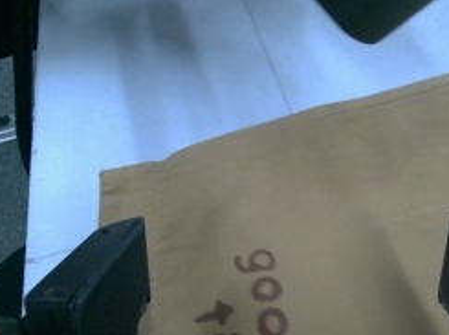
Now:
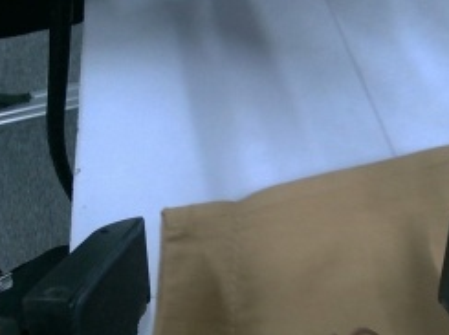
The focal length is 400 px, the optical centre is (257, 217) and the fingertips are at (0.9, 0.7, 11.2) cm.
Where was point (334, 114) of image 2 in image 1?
[243, 87]
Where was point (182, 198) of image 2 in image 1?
[117, 163]
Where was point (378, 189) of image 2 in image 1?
[272, 141]
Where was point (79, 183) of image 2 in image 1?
[36, 162]
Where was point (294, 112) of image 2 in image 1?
[210, 89]
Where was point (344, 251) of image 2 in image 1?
[245, 192]
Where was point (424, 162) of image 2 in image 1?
[311, 116]
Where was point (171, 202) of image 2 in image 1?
[107, 166]
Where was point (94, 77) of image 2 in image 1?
[47, 77]
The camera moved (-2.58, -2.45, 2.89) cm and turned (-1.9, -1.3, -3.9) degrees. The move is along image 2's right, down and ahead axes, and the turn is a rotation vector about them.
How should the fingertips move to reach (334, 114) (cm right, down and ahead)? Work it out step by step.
Same point in image 1: (243, 87)
Lens distortion: small
With the camera's turn undone = (243, 87) rotated by (1.9, 1.3, 3.9) degrees = (261, 72)
Shift in x = 261 − 334 = -73 px
Pixels from centre = 261 − 257 = 4 px
Depth = (focal length × move right − pixels from centre × move ahead) / shift = (400 × (-2.58) − 4 × 2.89) / (-73) = (-1032 − 11.56) / (-73) = -1043.56 / (-73) = 14.3 cm
Right of the camera = (x − centre x) × depth / focal length = (334 − 257) × 14.3 / 400 = 2.8 cm
Down from the camera = (y − centre y) × depth / focal length = (114 − 217) × 14.3 / 400 = -3.7 cm
Offset = (right, down, depth) − fingertips = (2.8, -3.7, 14.3) − (0.9, 0.7, 11.2) = (1.9, -4.4, 3.1) cm
If I closed now, would that point be between the fingertips? no
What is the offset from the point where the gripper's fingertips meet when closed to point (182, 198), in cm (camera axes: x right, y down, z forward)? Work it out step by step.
Same point in image 1: (117, 163)
Lens distortion: small
With the camera's turn undone = (117, 163) rotated by (1.9, 1.3, 3.9) degrees = (131, 141)
Shift in y = 141 − 198 = -57 px
Pixels from centre = 141 − 217 = -76 px
Depth = (focal length × move down − pixels from centre × move ahead) / shift = (400 × (-2.45) − (-76) × 2.89) / (-57) = (-980 − (-219.64)) / (-57) = -760.36 / (-57) = 13.3 cm
Right of the camera = (x − centre x) × depth / focal length = (182 − 257) × 13.3 / 400 = -2.5 cm
Down from the camera = (y − centre y) × depth / focal length = (198 − 217) × 13.3 / 400 = -0.6 cm
Offset = (right, down, depth) − fingertips = (-2.5, -0.6, 13.3) − (0.9, 0.7, 11.2) = (-3.4, -1.3, 2.1) cm
If I closed now, would that point be between the fingertips? no
